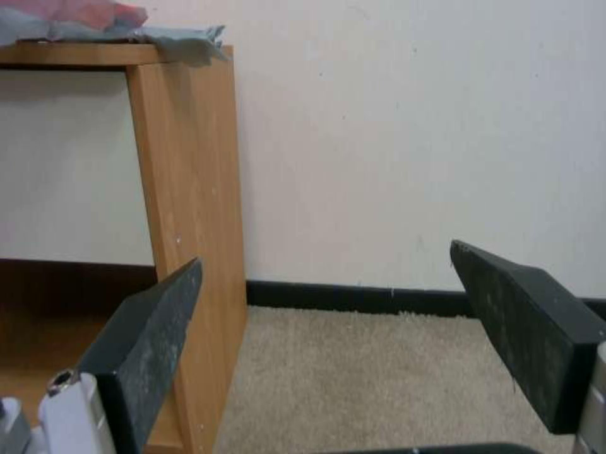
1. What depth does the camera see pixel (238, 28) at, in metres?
0.593
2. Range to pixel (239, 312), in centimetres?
64.6
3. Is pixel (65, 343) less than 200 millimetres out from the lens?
no
